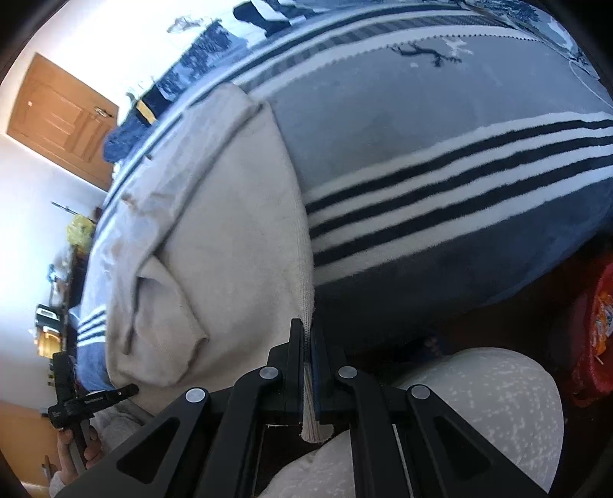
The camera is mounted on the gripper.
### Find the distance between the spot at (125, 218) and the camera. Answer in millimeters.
400 mm or so.

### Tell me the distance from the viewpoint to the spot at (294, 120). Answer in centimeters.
Roughly 25.1 cm from the viewpoint.

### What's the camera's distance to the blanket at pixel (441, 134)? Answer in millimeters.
About 161 mm.

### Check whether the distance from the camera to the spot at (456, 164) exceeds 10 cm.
yes

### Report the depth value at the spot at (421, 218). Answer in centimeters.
I'd say 15.5 cm.

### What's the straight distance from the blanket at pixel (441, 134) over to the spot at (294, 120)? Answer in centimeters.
It comes to 17.1 cm.

